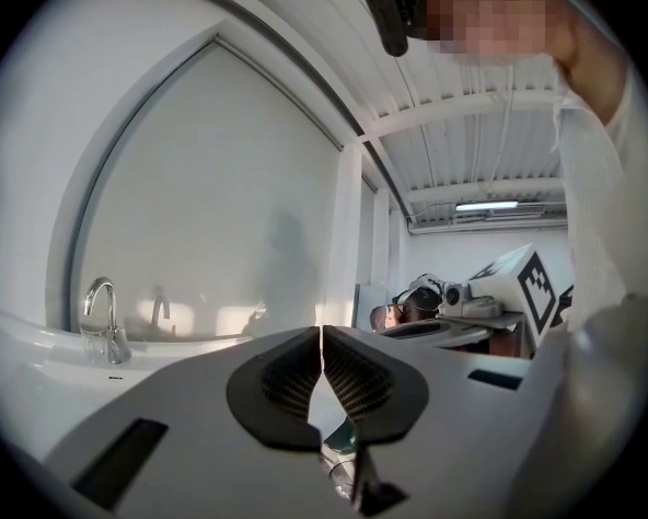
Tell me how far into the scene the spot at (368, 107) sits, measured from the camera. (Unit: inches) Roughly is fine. The spot at (368, 107) sits about 49 in away.
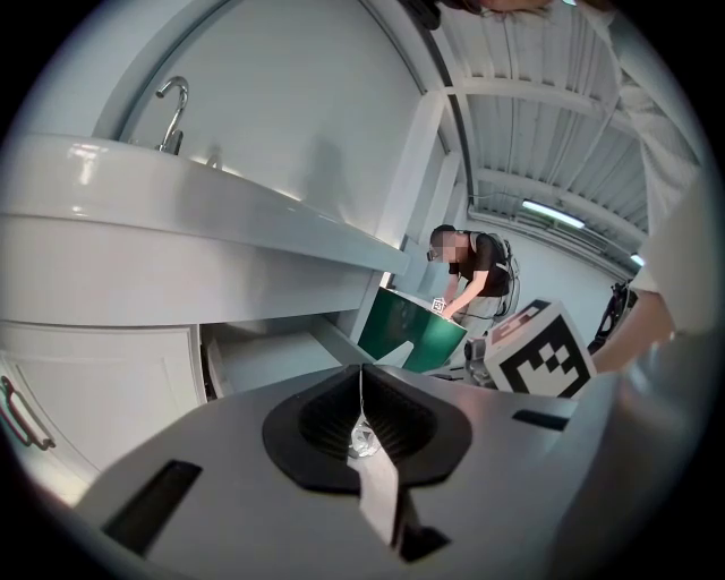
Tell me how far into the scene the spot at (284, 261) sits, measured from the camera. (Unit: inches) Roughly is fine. The spot at (284, 261) sits about 7 in away.
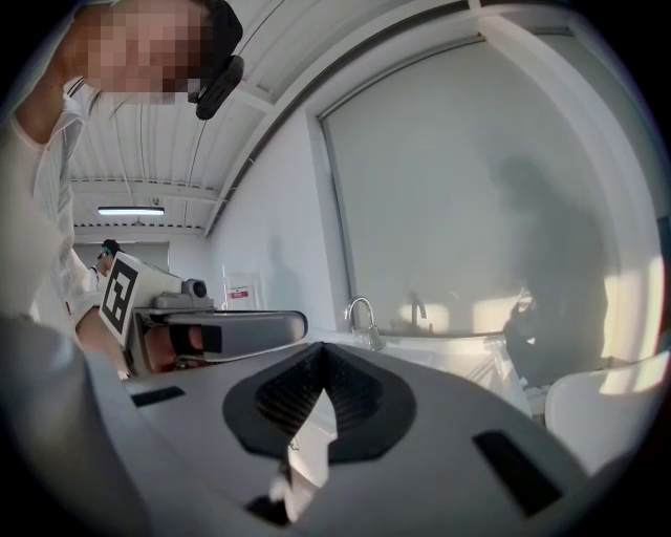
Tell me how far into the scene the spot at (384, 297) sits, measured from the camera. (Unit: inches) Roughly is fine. The spot at (384, 297) sits about 31 in away.
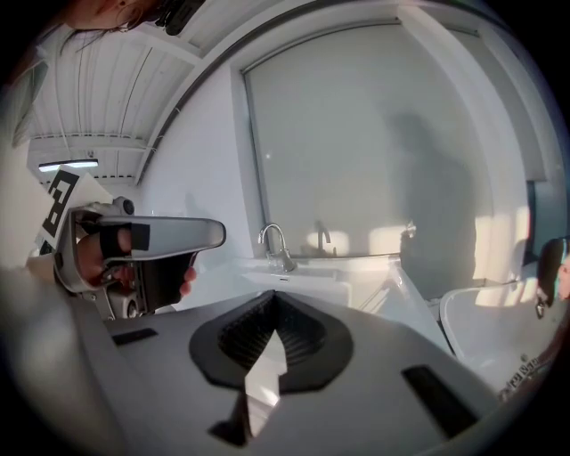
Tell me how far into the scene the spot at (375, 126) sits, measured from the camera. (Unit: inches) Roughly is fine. The spot at (375, 126) sits about 20 in away.
